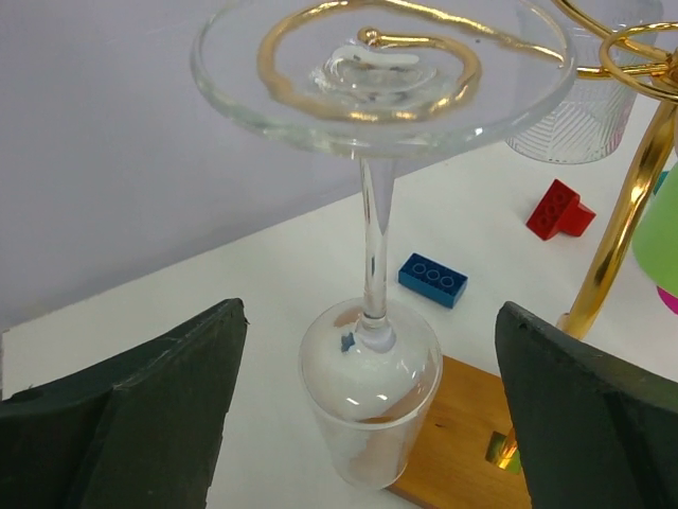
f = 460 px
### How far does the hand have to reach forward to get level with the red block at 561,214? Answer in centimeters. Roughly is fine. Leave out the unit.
28

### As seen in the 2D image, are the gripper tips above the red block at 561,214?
no

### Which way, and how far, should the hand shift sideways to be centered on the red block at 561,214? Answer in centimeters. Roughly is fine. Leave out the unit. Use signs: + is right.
+22

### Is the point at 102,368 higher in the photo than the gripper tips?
no

